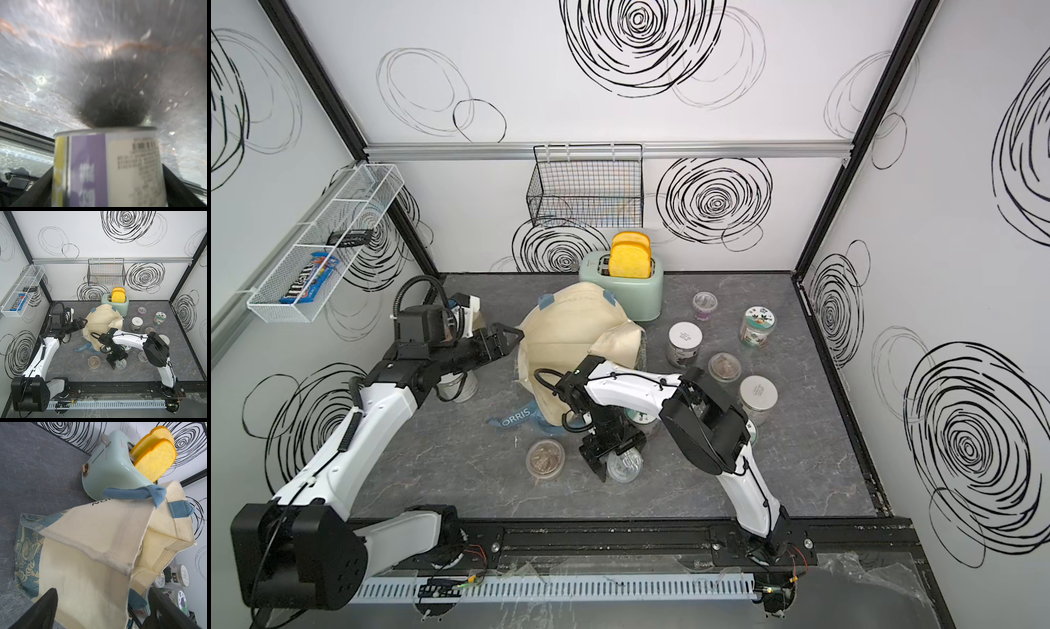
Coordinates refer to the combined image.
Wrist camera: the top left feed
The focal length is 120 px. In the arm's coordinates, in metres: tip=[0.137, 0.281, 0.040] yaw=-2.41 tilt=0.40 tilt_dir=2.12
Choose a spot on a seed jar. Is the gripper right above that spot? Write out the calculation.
Seed jar: at (107, 161)
Going straight down, the gripper lands at: (112, 128)
Gap right in the image ≈ 0.000 m
Gap up in the image ≈ 0.043 m (measured in the arm's xy plane; from this camera angle, the point appears below the landing spot)
Image right, in the arm's axes = (cos(yaw), sin(yaw)) = (cos(-2.41), sin(-2.41)) = (-0.744, -0.668)
Image up, in the arm's axes = (-sin(yaw), cos(yaw)) = (0.668, -0.744)
Move = gap right × image right + gap up × image up = 0.000 × (-0.744, -0.668) + 0.043 × (0.668, -0.744) = (0.029, -0.032) m
New position = tip + move = (0.137, 0.281) + (0.029, -0.032) = (0.166, 0.249) m
Distance to move = √(0.029² + (-0.032)²) = 0.043 m
Lined up (within 0.02 m)? 0.043 ≥ 0.02, so no
